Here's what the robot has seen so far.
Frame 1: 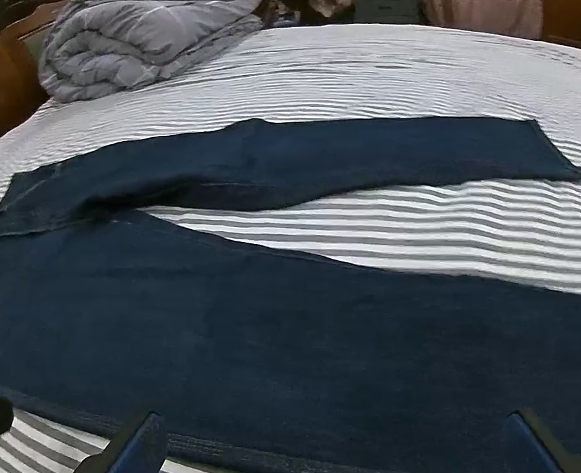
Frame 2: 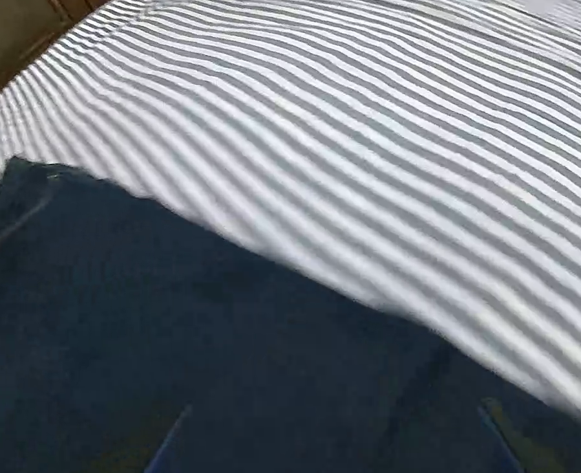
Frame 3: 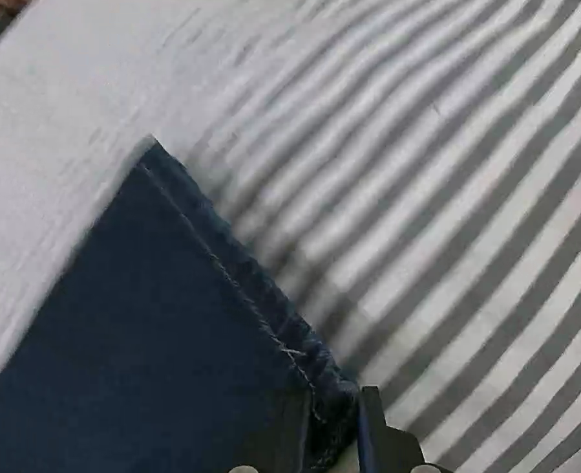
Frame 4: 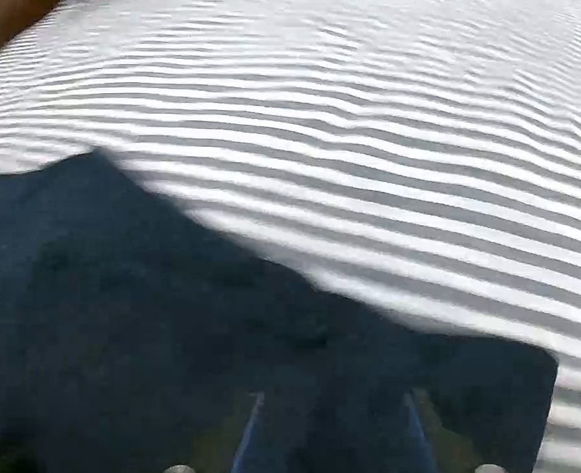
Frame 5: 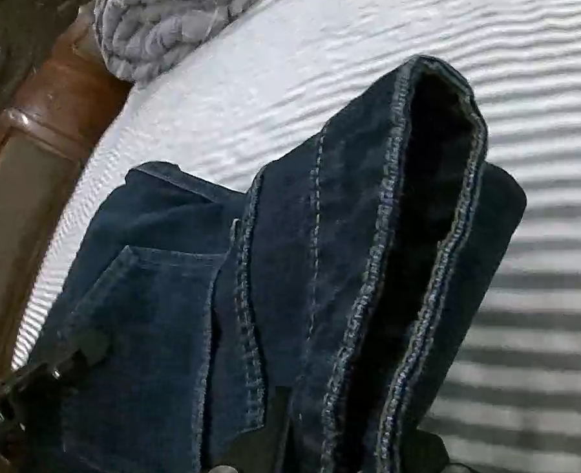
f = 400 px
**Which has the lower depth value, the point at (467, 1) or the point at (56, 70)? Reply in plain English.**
That's the point at (467, 1).

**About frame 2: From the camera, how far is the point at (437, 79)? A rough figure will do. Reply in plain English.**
Maybe 306 mm.

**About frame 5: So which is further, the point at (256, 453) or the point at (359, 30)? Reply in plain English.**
The point at (359, 30) is further away.

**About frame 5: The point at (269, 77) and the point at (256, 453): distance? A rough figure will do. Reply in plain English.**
About 458 mm apart.

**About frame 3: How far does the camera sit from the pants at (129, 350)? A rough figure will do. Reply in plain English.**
Roughly 170 mm from the viewpoint.

